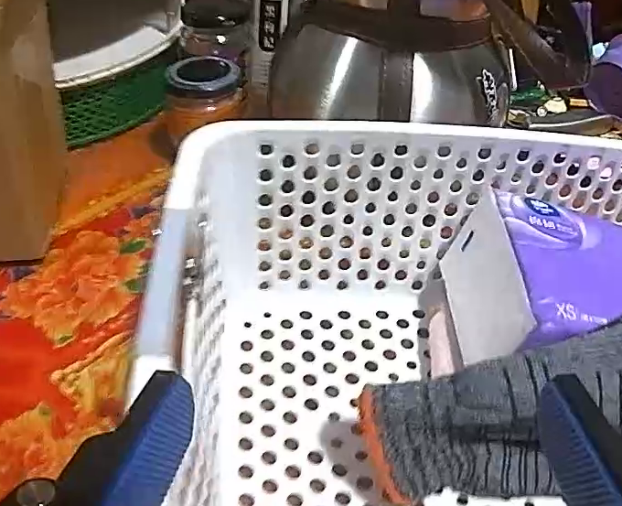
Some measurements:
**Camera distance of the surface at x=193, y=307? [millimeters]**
231 millimeters

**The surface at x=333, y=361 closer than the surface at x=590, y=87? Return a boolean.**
True

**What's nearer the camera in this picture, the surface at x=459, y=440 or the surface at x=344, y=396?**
The surface at x=459, y=440

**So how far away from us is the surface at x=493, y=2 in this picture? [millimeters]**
271 millimeters

